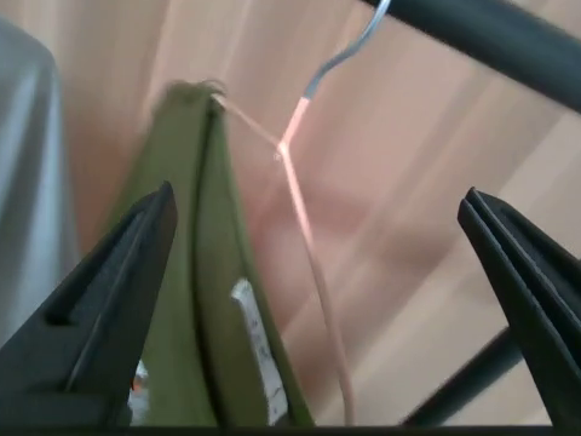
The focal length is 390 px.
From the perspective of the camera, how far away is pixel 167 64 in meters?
0.350

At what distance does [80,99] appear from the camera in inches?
14.67

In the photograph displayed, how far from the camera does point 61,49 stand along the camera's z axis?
0.340 meters

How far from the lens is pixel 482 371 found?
0.262 m

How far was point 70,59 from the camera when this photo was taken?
1.139 feet

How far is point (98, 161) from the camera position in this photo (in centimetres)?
42.2

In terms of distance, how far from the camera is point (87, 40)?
336 mm

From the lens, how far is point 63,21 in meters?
0.326
